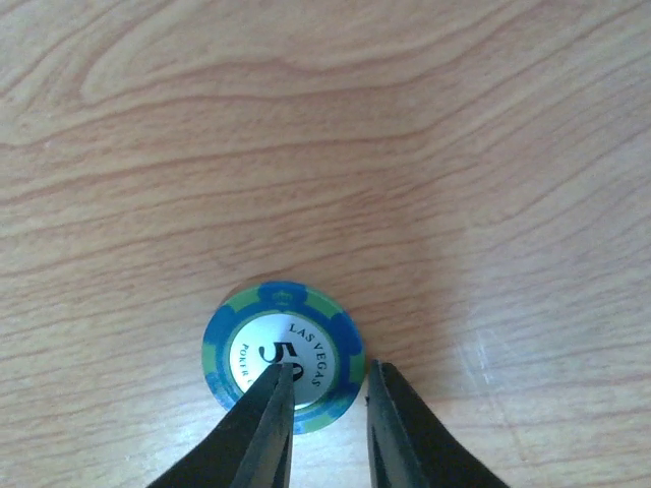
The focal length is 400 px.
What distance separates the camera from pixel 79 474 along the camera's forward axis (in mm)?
111

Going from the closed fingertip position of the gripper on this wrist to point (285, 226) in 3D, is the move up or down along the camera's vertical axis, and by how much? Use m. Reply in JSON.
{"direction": "up", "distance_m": 0.038}

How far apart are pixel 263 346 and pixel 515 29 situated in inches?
3.40

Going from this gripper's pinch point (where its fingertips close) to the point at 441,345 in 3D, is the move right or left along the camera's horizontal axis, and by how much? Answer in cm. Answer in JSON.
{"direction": "right", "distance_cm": 2.7}

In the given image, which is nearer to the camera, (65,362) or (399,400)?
(399,400)

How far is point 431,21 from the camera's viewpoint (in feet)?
0.265

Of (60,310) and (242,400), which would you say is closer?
(242,400)

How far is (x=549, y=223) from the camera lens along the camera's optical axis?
0.287 ft

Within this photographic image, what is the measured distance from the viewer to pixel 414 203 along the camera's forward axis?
89 mm

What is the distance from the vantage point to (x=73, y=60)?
0.288 ft

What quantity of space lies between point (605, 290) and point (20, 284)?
142 millimetres

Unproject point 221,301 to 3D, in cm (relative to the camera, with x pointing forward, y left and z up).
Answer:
(9.7, 2.6, -1.4)

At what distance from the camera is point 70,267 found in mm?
98

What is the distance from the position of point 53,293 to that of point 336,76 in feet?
0.287

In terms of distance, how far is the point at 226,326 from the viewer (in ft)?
0.306

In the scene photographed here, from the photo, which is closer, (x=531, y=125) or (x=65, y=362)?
(x=531, y=125)

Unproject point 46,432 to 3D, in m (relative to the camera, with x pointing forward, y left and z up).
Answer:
(0.109, 0.078, -0.052)

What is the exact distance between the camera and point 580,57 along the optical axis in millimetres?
80

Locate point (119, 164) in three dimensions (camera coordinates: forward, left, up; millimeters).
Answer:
(92, 48, 18)

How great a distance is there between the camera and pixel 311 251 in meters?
0.093

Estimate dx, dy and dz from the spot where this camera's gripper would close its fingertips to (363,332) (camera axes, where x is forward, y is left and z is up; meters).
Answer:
(0.001, -0.008, 0.012)

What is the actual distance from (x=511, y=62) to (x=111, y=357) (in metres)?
0.117

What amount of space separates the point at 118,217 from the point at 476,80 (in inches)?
3.40

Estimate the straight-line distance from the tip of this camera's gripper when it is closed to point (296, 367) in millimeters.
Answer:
10
